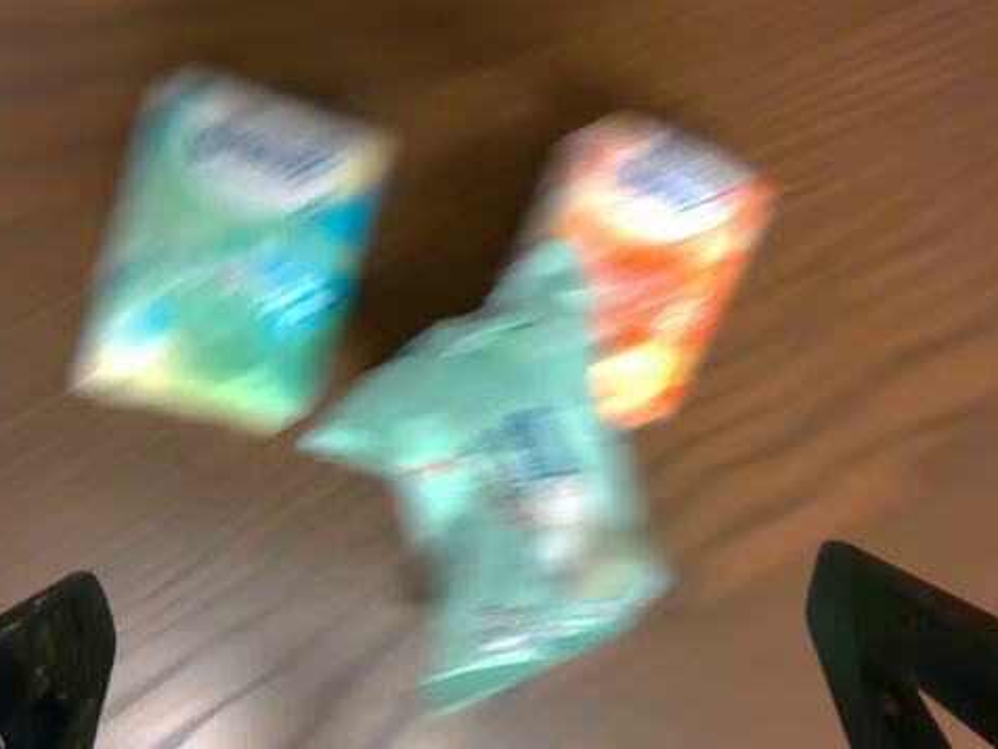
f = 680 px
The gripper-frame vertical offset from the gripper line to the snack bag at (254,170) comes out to 48 mm up.
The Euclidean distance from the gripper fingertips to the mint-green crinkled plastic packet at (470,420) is 77 mm.
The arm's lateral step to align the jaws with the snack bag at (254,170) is 43 mm left.
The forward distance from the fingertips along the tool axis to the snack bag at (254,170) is 86 mm.
